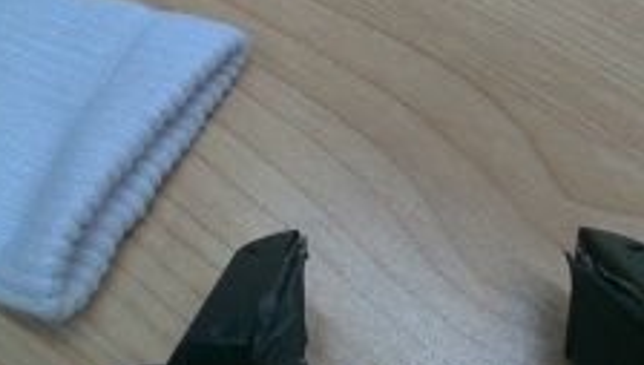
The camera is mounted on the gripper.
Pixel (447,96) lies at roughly 0.135 m from the camera.
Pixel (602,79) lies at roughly 0.133 m from the camera.
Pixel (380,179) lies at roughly 0.126 m from the camera.
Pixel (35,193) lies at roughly 0.124 m from the camera.
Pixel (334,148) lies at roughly 0.132 m from the camera.
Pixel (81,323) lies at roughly 0.118 m from the camera.
